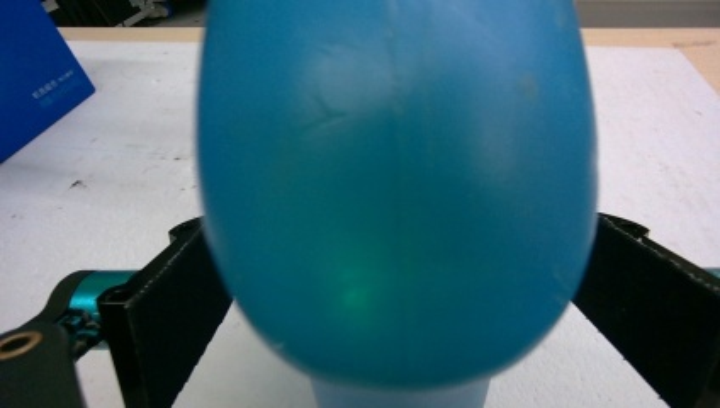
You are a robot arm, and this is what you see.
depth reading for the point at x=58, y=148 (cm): 31.8
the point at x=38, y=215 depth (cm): 26.3
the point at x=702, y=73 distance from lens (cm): 35.7
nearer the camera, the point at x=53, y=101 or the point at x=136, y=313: point at x=136, y=313
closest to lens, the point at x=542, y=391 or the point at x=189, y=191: point at x=542, y=391
